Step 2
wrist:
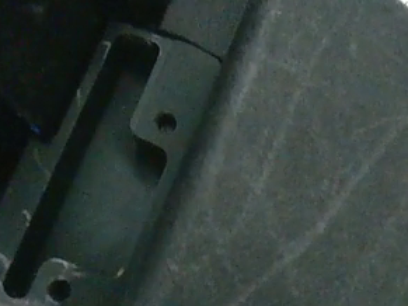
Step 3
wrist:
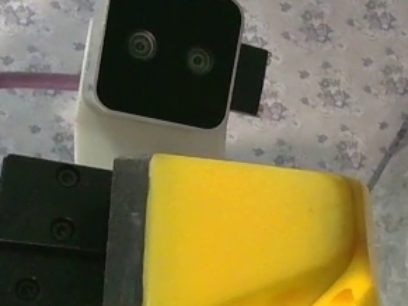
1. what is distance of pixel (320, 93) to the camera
72.3 cm
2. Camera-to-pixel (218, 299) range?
8.6 cm
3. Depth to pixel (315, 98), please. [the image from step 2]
7.0 cm
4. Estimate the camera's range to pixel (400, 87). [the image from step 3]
73.0 cm
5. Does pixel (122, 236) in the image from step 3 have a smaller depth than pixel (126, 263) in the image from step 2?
no
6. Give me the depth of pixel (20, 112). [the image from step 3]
70.2 cm
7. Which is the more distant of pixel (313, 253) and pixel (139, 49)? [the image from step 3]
pixel (139, 49)
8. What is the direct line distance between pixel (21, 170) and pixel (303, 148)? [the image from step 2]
3.7 cm
